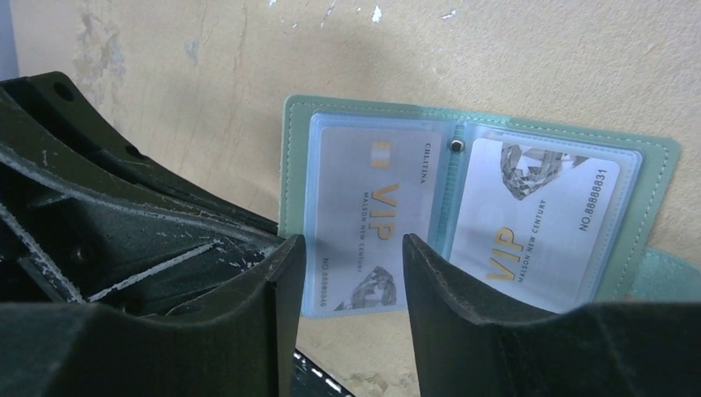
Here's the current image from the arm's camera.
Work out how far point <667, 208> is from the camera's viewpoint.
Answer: 13.2cm
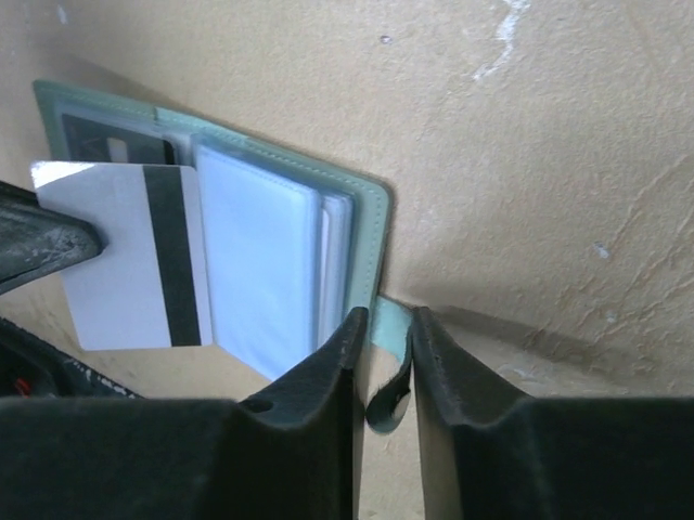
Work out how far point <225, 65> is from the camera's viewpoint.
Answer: 16.4cm
